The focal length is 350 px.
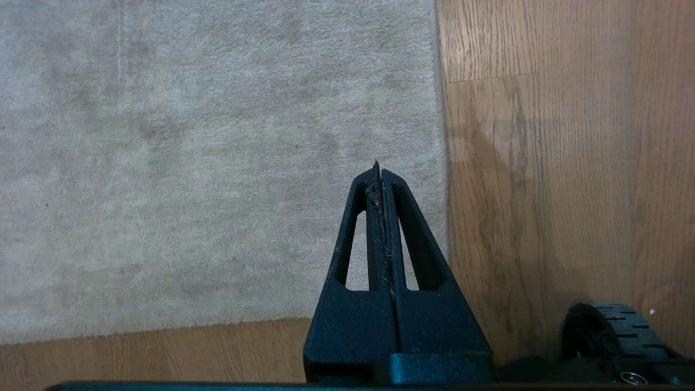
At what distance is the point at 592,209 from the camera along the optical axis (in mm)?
536

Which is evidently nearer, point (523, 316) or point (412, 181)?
point (412, 181)

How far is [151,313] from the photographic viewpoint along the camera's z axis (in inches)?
23.56

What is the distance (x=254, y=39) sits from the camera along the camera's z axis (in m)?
0.516

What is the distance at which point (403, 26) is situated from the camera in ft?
1.646

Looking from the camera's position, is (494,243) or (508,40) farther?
(494,243)

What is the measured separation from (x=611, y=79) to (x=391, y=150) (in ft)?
1.098

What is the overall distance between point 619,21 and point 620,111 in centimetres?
12.5

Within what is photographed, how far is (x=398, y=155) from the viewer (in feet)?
1.733

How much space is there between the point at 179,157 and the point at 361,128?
28.8cm

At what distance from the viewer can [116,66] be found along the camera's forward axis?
532 mm

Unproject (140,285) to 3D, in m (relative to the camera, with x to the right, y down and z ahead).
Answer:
(-0.349, 0.143, 0.591)

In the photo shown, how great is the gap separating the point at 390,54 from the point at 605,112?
33.1cm

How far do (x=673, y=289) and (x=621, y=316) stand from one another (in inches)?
6.48

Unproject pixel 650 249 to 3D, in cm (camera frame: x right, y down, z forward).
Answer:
(47.3, 7.5, 54.0)

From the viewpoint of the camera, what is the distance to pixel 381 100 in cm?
51.9

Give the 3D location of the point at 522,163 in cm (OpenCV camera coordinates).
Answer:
(26.7, -5.7, 53.1)

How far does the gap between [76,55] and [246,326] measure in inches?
19.81

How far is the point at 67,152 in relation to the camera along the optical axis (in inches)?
22.01

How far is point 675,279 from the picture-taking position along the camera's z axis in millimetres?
545

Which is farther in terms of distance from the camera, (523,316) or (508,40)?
(523,316)
